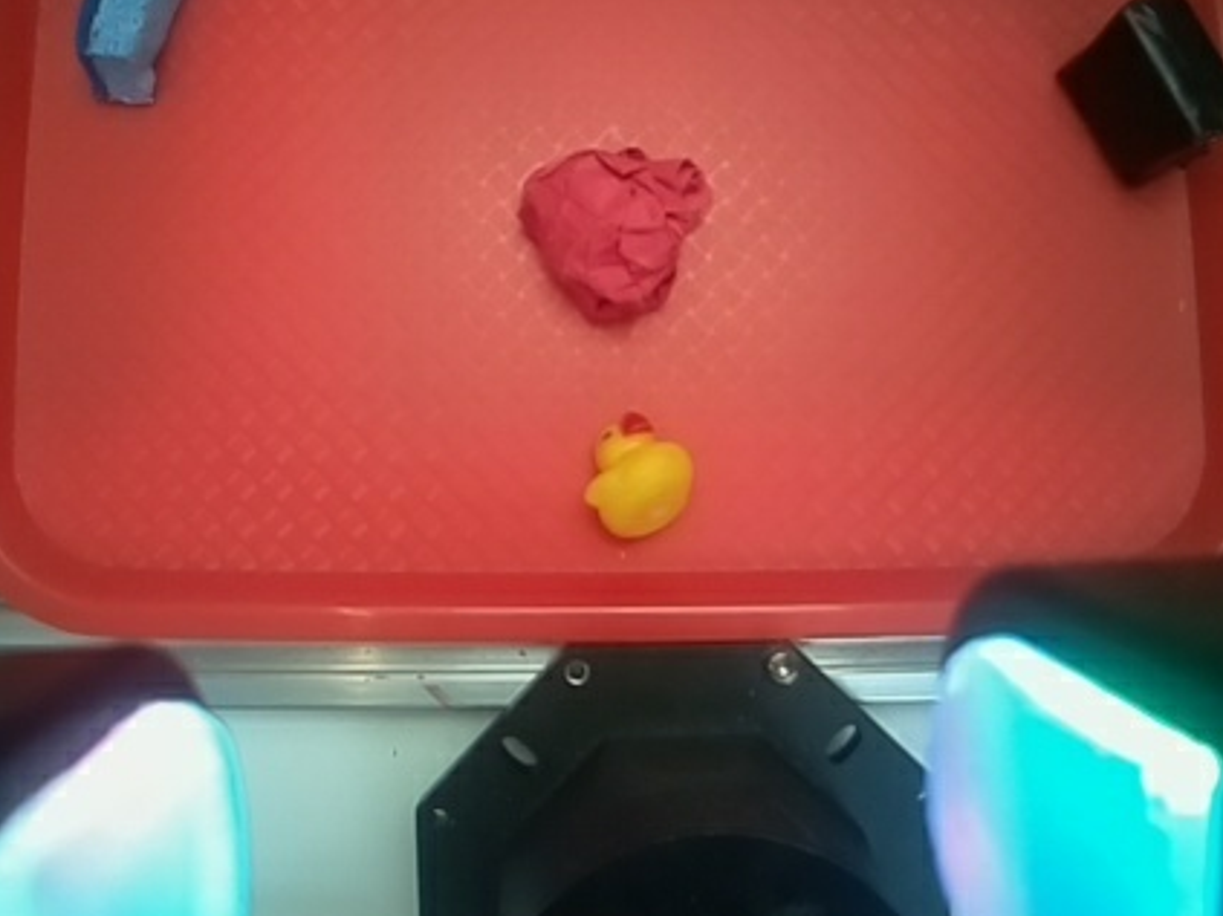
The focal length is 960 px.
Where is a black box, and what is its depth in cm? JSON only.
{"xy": [1155, 88], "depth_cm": 26.7}
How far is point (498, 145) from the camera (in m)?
0.31
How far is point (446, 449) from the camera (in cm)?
29.9
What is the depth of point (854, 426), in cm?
30.1
